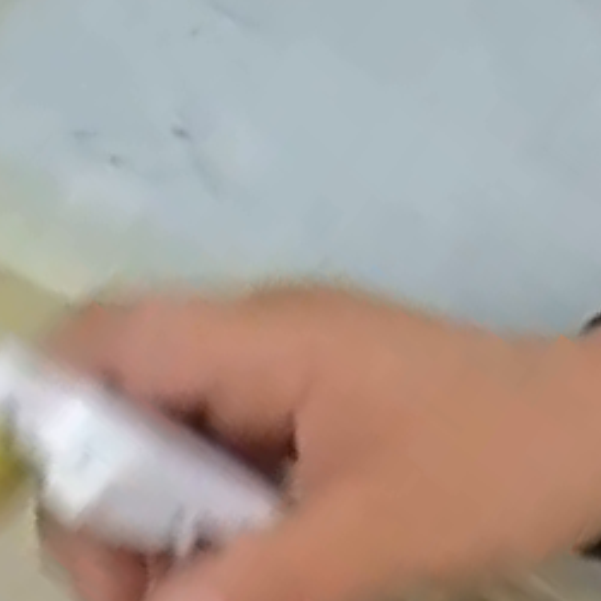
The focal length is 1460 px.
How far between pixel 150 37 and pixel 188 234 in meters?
0.08

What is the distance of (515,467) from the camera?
0.917ft

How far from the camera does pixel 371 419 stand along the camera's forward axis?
0.887ft

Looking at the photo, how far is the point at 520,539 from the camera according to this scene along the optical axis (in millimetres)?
277

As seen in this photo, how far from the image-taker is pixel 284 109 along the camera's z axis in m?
0.49

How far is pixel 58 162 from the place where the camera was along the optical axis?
483mm

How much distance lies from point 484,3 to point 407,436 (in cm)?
26.3

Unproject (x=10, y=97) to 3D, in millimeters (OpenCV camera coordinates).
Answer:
(-96, -68, 492)

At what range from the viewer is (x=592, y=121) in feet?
1.57

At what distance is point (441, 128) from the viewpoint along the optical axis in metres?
0.49

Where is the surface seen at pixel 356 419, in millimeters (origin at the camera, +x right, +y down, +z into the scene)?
(11, 22, 270)

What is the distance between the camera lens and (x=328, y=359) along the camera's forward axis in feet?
0.90

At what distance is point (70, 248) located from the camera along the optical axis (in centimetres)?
47.3

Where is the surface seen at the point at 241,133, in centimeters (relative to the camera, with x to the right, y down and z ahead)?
(-1.9, -5.6, 48.8)

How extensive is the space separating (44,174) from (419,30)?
13.6 cm

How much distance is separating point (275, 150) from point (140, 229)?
0.05 m

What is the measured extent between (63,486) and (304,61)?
0.875ft
